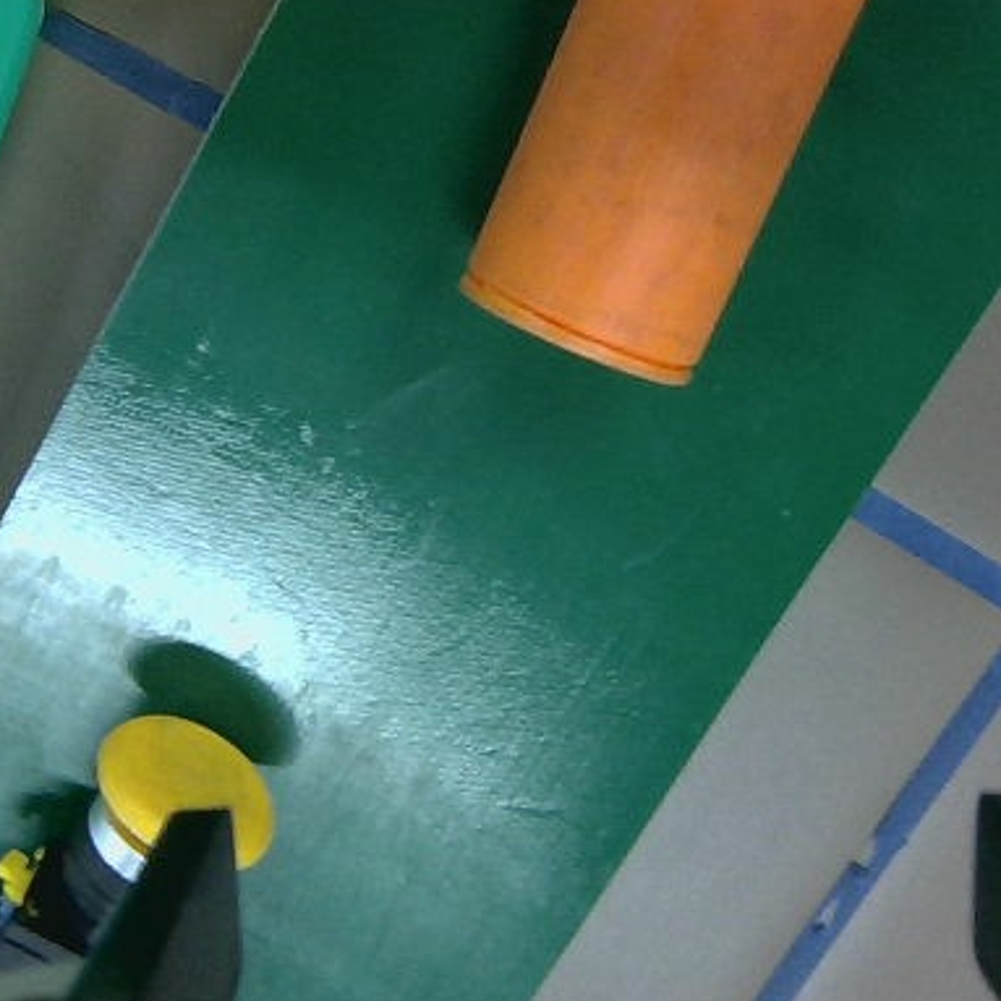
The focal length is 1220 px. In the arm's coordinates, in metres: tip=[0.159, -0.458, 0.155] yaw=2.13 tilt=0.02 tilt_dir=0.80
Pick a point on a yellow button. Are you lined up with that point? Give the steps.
Yellow button: pixel (168, 772)
Spot straight below the gripper: (562, 607)
Error right in the image ≈ -0.082 m
Error up in the image ≈ -0.031 m
Image right, in the arm's axes = (cos(yaw), sin(yaw)) = (cos(2.13), sin(2.13)) = (-0.531, 0.848)
Image up, in the arm's axes = (-sin(yaw), cos(yaw)) = (-0.848, -0.531)
Move = error right × image right + error up × image up = -0.082 × (-0.531, 0.848) + (-0.031) × (-0.848, -0.531) = (0.070, -0.053) m
Target = tip + move = (0.159, -0.458) + (0.070, -0.053) = (0.229, -0.511) m
Length of the move = √(0.070² + (-0.053)²) = 0.088 m
Lined up (within 0.02 m)? 0.088 ≥ 0.02, so no
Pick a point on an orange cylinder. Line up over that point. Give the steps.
Orange cylinder: pixel (672, 113)
Spot straight below the gripper: (562, 607)
Error right in the image ≈ 0.018 m
Error up in the image ≈ 0.096 m
Image right, in the arm's axes = (cos(yaw), sin(yaw)) = (cos(2.13), sin(2.13)) = (-0.531, 0.848)
Image up, in the arm's axes = (-sin(yaw), cos(yaw)) = (-0.848, -0.531)
Move = error right × image right + error up × image up = 0.018 × (-0.531, 0.848) + 0.096 × (-0.848, -0.531) = (-0.091, -0.036) m
Target = tip + move = (0.159, -0.458) + (-0.091, -0.036) = (0.068, -0.494) m
Length of the move = √((-0.091)² + (-0.036)²) = 0.098 m
Lined up to begin with (within 0.02 m)? 0.098 ≥ 0.02, so no
